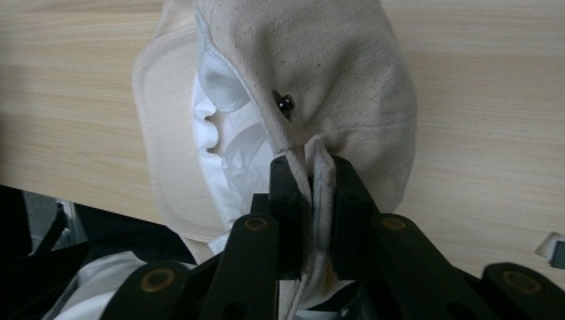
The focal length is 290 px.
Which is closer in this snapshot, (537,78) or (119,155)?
(537,78)

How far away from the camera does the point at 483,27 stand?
0.189 m

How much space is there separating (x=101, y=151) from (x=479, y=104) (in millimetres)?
365

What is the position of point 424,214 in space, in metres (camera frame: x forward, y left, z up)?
(0.234, -0.115, -0.044)

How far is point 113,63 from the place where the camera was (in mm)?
289

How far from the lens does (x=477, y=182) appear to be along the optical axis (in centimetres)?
21.5

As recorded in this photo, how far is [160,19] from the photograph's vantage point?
0.255m

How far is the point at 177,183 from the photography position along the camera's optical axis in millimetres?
285

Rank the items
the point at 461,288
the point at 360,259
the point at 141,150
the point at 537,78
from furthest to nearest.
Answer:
1. the point at 141,150
2. the point at 537,78
3. the point at 360,259
4. the point at 461,288

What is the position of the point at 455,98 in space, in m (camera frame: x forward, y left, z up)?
(0.205, -0.123, 0.044)

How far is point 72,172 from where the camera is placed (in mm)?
352

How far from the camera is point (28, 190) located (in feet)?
1.275

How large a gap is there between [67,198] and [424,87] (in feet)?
1.384

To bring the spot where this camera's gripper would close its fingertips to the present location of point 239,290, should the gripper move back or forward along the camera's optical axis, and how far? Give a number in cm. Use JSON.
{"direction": "back", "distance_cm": 6.0}

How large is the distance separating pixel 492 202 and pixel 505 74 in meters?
0.093

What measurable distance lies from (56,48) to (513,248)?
0.467 meters

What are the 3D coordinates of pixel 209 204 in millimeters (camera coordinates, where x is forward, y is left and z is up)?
(279, 69, -43)

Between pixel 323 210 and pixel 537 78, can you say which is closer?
pixel 323 210

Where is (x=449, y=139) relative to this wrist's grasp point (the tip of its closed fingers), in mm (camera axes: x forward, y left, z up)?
(101, -115, 22)

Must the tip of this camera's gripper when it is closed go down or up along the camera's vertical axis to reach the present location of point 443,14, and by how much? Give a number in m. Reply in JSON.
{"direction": "up", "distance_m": 0.105}

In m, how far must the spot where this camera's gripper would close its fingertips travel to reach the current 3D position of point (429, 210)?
0.165

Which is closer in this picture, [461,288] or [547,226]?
[461,288]

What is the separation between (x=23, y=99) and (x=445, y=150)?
0.457m

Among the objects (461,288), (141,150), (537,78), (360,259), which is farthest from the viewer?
(141,150)

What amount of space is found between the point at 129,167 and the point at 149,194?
0.037 m

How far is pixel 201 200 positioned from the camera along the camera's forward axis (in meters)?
0.281

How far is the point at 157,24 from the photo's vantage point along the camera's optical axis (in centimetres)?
26.1
